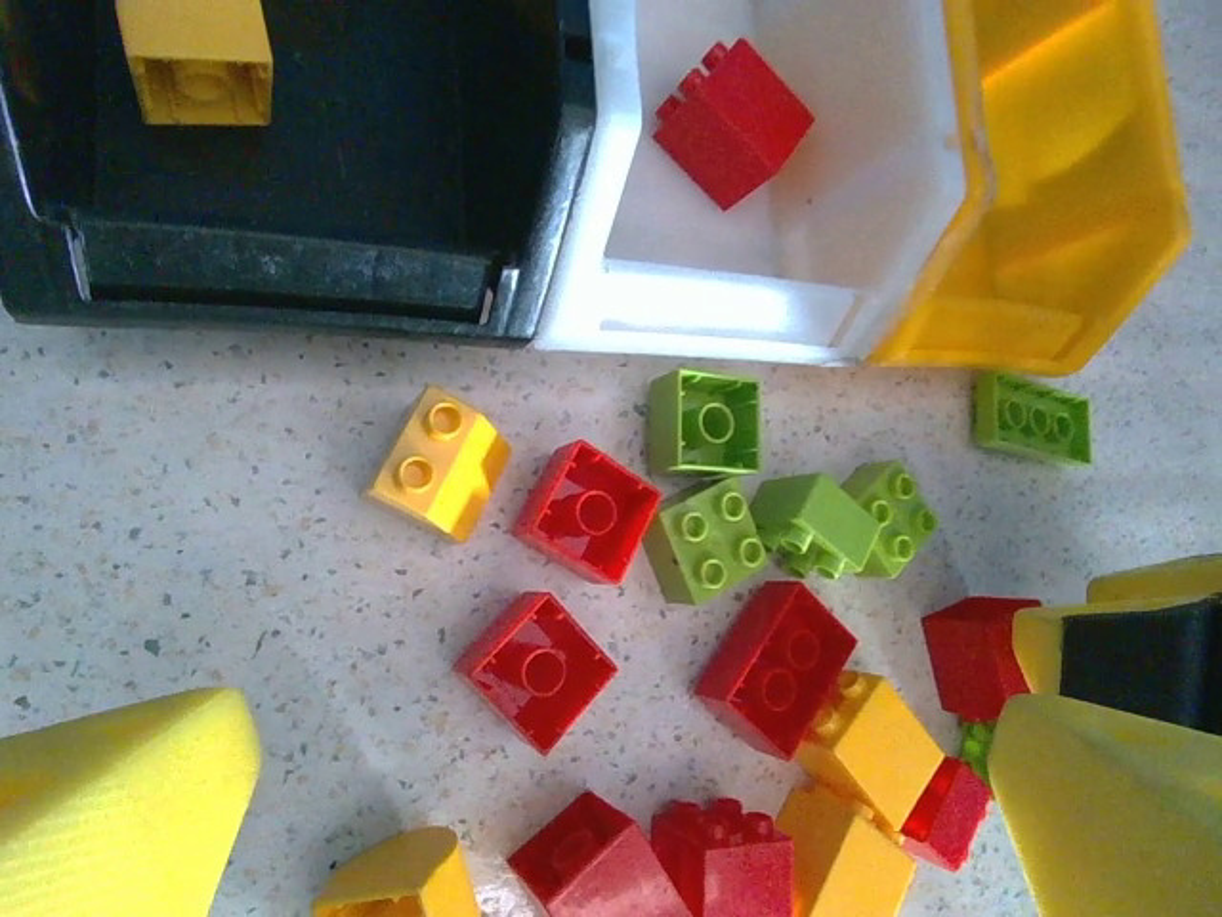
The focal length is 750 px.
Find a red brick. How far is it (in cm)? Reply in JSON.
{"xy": [732, 123], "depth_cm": 24.4}
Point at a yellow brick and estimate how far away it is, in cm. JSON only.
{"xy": [193, 56], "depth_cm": 17.5}
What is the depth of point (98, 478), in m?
0.185
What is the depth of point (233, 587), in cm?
19.5
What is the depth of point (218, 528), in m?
0.195
